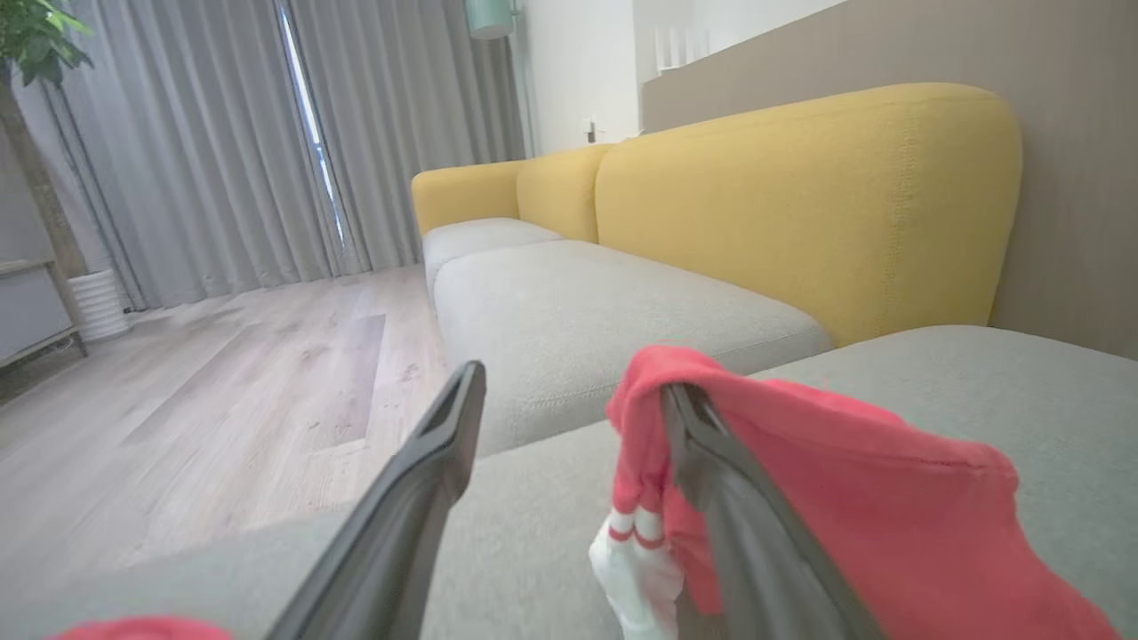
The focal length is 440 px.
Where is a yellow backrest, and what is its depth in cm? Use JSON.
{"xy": [831, 201], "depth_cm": 68.9}
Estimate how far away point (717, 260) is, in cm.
97.7
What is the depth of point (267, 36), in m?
2.69
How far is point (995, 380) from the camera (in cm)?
39.1
